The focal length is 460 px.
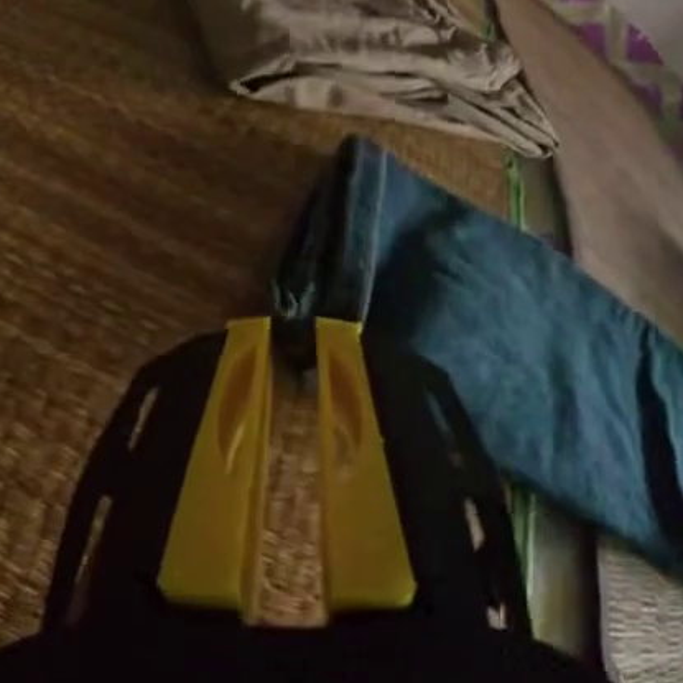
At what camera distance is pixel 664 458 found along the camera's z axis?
420 mm

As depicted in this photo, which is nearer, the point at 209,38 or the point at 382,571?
the point at 382,571

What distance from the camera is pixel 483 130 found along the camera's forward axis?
46.6 cm

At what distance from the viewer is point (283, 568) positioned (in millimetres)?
198

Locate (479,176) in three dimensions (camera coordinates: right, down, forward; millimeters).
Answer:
(140, -161, 433)

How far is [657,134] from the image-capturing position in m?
1.403

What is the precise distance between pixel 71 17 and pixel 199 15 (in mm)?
103

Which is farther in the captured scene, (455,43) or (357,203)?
(455,43)

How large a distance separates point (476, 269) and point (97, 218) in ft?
0.852

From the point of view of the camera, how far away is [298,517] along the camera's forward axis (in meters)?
0.211

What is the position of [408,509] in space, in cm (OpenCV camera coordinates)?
(1.2, 2.8, 7.6)

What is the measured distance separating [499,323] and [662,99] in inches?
91.86

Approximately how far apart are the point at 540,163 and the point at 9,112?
62.3 centimetres

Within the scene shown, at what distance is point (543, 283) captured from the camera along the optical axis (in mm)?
392

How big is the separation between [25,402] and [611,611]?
1.459 ft

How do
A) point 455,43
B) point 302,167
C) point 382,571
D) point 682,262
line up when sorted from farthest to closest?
point 682,262
point 455,43
point 302,167
point 382,571

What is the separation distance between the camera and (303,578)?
200 mm

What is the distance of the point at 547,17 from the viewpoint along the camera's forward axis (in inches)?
52.67

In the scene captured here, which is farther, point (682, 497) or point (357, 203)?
point (682, 497)

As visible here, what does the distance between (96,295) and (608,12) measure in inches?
91.16

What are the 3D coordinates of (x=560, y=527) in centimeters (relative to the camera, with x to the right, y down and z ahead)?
(17.6, 14.8, 33.4)

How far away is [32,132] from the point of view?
215mm

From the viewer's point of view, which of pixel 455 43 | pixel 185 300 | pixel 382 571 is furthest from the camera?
pixel 455 43
